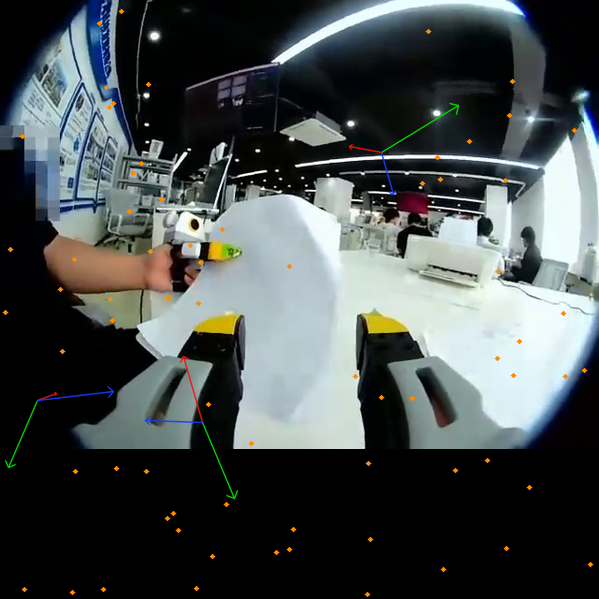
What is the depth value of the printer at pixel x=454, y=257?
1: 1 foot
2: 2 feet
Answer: 2
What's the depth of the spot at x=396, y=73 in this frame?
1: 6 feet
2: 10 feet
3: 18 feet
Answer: 1
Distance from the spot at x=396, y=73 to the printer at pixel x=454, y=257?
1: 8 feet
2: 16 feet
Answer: 1
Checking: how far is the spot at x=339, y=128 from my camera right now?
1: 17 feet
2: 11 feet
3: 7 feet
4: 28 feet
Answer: 2
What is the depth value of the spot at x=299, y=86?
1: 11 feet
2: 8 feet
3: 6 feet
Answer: 2
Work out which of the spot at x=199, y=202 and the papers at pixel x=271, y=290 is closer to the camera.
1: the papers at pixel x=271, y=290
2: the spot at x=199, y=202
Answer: 1
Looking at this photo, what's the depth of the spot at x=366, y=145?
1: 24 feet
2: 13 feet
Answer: 2
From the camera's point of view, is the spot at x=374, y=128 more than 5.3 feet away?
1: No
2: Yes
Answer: 2
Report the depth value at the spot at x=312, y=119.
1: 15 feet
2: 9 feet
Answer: 2
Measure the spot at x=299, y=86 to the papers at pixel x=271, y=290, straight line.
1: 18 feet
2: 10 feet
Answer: 2
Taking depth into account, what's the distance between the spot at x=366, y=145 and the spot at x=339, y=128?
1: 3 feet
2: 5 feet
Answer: 1
